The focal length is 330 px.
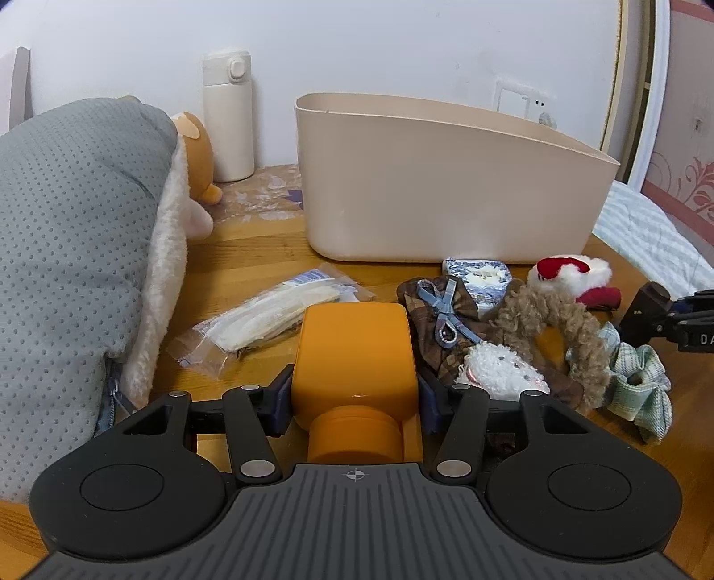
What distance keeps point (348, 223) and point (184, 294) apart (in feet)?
0.430

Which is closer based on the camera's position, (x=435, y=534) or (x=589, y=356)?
(x=435, y=534)

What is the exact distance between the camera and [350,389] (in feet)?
0.381

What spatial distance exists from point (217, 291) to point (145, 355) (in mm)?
102

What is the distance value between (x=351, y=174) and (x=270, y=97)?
12.32 inches

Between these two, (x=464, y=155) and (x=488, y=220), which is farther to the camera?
(x=488, y=220)

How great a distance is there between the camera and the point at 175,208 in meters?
0.168

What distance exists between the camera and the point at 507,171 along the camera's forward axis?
20.7cm

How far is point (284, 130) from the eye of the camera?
44.8 cm

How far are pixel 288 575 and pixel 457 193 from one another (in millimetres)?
229

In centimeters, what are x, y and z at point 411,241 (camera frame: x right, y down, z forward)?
(4.0, -4.0, 24.7)

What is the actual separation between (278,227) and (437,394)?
9.64 inches

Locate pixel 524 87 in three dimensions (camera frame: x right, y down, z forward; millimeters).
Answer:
(319, -398, 491)

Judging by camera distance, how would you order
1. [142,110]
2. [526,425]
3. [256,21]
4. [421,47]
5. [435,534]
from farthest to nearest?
[421,47] > [256,21] > [142,110] > [526,425] > [435,534]

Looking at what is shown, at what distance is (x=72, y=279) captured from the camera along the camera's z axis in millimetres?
102

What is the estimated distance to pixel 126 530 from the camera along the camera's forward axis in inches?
1.41

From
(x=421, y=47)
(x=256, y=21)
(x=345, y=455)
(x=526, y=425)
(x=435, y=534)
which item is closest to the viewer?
(x=435, y=534)

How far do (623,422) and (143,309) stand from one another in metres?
0.280

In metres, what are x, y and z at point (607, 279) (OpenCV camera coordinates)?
(0.192, -0.012, 0.205)

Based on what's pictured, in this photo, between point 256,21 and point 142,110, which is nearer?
point 142,110

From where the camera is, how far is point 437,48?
420mm

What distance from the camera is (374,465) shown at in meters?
0.063

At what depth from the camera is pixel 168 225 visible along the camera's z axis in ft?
0.530
